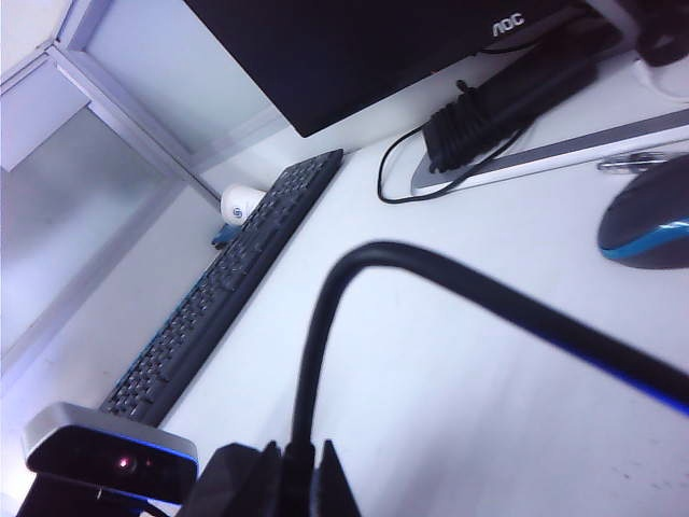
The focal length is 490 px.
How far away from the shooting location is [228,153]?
2.736ft

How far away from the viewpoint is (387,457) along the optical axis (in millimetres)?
277

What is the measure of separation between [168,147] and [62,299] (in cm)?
31.6

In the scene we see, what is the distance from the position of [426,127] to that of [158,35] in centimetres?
47.7

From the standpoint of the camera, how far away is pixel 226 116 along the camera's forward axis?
0.789 metres

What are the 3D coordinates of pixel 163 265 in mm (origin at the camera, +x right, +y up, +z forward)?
(-335, -16, 878)

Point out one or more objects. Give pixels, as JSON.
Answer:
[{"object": "data cable", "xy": [314, 355]}]

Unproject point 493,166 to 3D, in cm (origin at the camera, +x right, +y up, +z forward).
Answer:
(11.6, 7.3, 39.7)

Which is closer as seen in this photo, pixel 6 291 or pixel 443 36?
pixel 443 36

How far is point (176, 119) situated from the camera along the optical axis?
2.802 ft

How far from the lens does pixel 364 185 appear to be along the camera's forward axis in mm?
560

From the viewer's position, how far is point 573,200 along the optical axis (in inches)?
12.63

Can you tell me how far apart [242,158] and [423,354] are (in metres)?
0.600

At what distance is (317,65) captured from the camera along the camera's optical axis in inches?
18.08

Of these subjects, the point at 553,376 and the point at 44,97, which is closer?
the point at 553,376

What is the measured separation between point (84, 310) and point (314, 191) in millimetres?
455

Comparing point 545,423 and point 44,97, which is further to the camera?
point 44,97

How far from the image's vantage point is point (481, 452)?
0.792ft
